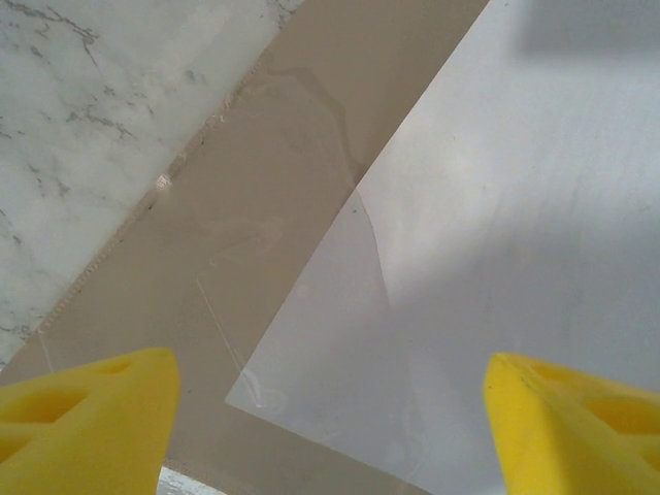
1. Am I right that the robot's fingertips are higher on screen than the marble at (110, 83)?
No
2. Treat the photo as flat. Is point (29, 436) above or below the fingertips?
Below
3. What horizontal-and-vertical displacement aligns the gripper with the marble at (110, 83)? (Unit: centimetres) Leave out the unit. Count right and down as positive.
-8.3, -5.2
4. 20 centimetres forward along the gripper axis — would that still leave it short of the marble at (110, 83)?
No
